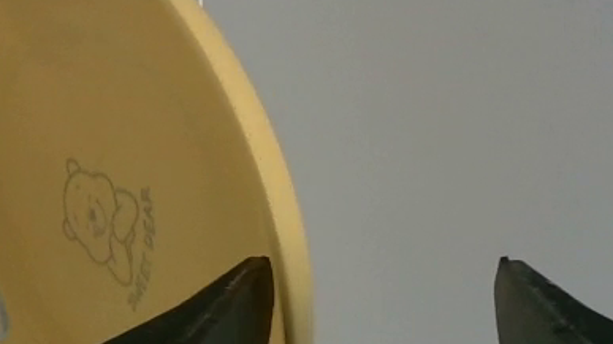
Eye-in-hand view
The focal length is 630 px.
**Question:** Is the yellow plate seen at (70, 168) at a distance of less than 4 cm from the tips of the gripper fingers?
**Answer:** nope

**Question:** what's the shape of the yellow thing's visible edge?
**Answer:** smooth rounded curve

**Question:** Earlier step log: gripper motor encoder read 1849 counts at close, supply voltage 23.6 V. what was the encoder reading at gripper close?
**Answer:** 1849 counts

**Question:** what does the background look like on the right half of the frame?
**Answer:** It's a plain, smooth grey surface.

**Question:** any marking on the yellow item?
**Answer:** Yes, there's a simple line drawing of a cartoon bear with some lettering next to it.

